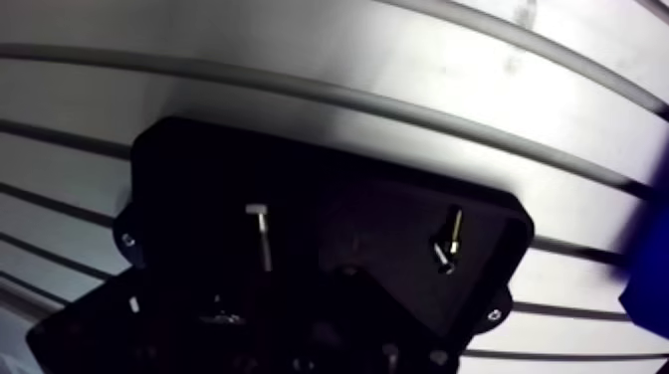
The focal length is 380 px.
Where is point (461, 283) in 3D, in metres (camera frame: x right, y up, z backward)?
(0.075, -0.050, -0.206)

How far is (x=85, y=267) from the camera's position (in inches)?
9.04

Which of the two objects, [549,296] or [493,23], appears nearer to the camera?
[493,23]

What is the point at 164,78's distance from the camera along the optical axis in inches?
6.38

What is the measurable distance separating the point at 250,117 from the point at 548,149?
0.150 metres

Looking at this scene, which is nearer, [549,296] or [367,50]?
[367,50]

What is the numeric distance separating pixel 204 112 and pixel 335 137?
0.207 feet

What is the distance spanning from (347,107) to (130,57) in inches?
4.37

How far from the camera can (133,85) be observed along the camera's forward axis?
0.164 m

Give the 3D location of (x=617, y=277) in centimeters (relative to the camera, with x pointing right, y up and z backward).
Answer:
(20.1, -5.6, -20.7)

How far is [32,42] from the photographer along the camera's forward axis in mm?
150

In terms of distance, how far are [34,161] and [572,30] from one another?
30.9 cm

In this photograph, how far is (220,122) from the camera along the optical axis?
0.565 ft

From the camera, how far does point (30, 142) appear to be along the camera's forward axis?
0.181 m

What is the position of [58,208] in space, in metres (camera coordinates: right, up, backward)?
(-0.180, -0.007, -0.205)

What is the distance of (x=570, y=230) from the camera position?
0.624 ft

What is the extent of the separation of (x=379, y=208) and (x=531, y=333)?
6.24 inches

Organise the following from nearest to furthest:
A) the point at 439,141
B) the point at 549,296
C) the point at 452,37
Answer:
the point at 452,37 < the point at 439,141 < the point at 549,296

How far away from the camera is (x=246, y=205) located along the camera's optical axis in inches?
6.61

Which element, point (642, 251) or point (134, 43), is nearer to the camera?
point (134, 43)

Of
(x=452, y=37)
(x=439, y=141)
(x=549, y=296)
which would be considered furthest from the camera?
(x=549, y=296)

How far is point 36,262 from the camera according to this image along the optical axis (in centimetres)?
23.0

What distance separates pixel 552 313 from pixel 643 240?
3.28 inches
